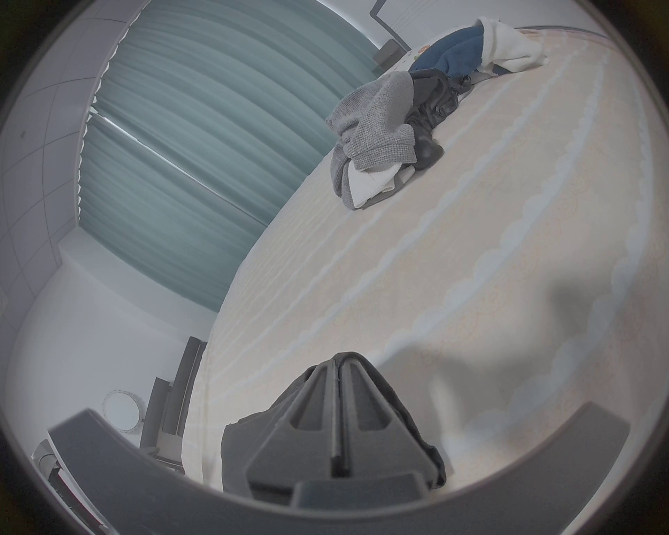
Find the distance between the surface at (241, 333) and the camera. 43.9 centimetres
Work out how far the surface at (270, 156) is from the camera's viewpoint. 122.1 centimetres
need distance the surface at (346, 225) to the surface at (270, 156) 132.4 centimetres
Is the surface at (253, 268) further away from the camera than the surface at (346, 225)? yes
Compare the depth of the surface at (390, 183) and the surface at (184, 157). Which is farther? the surface at (184, 157)
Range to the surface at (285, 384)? 19.8 centimetres
